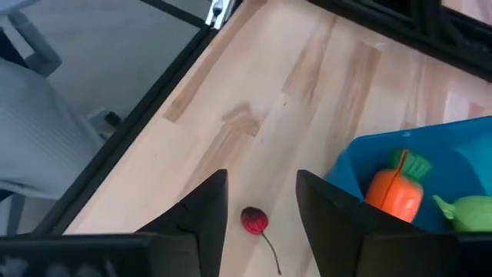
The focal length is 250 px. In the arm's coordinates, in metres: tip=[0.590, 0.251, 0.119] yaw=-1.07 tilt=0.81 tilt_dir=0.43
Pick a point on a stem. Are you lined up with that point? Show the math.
Stem: pixel (267, 240)
Where the gripper would land if lowered vertically: (247, 215)
Offset right in the picture: about 0.018 m
Offset up in the picture: about -0.018 m
Picture right, in the arm's axes = (cos(yaw), sin(yaw)) = (cos(-1.07), sin(-1.07)) = (0.480, -0.877)
Picture up, in the arm's axes = (-sin(yaw), cos(yaw)) = (0.877, 0.480)
Move = offset right * picture right + offset up * picture up = 0.018 * (0.480, -0.877) + (-0.018) * (0.877, 0.480) = (-0.007, -0.024) m
New position = tip + move = (0.590, 0.251) + (-0.007, -0.024) = (0.583, 0.227) m
Distance to move = sqrt((-0.007)^2 + (-0.024)^2) = 0.025 m
Lined up (within 0.02 m)? 0.025 >= 0.02, so no
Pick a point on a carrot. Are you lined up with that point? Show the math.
Carrot: pixel (394, 188)
Where the gripper would land if lowered vertically: (247, 215)
Offset right in the picture: about 0.113 m
Offset up in the picture: about 0.017 m
Picture right, in the arm's axes = (cos(yaw), sin(yaw)) = (cos(-1.07), sin(-1.07)) = (0.480, -0.877)
Picture up, in the arm's axes = (-sin(yaw), cos(yaw)) = (0.877, 0.480)
Move = offset right * picture right + offset up * picture up = 0.113 * (0.480, -0.877) + 0.017 * (0.877, 0.480) = (0.069, -0.091) m
New position = tip + move = (0.590, 0.251) + (0.069, -0.091) = (0.659, 0.160) m
Distance to move = sqrt(0.069^2 + (-0.091)^2) = 0.114 m
Lined up (within 0.02 m)? 0.114 >= 0.02, so no
